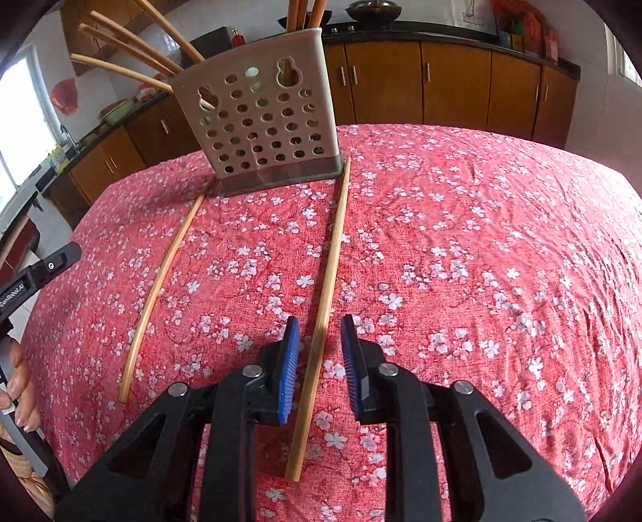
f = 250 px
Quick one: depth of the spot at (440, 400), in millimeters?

I'd estimate 66 mm.

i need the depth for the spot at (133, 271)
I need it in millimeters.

Maybe 207 mm.

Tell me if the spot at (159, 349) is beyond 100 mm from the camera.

yes

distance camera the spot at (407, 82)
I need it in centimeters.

Somewhere near 97.6 cm.

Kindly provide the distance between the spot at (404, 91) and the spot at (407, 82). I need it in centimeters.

Looks like 5.7 cm.

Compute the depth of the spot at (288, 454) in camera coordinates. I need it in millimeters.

Close to 96 mm.

